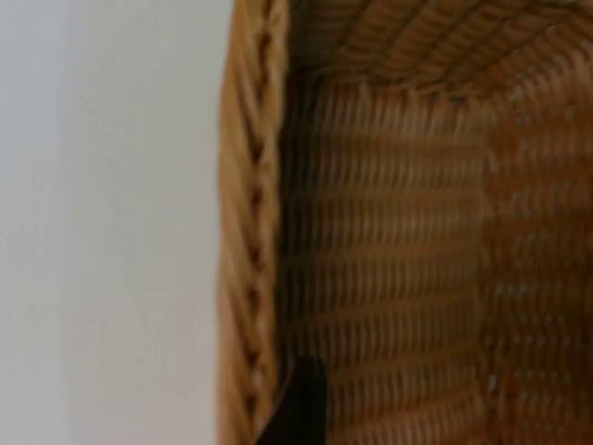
Find the distance between point (18, 298) and point (56, 387). [centimeters]
About 3cm
Is point (56, 387) less than 40cm away from where the picture was taken?
Yes
How far into the scene is point (23, 118), counting from the camera, in centimeters?
About 19cm
How far does point (136, 411) lie from the point of view of this shot, in centimeters?
About 20cm
Judging from the image, how far is point (13, 118) from point (136, 411), in centimeters?
About 11cm
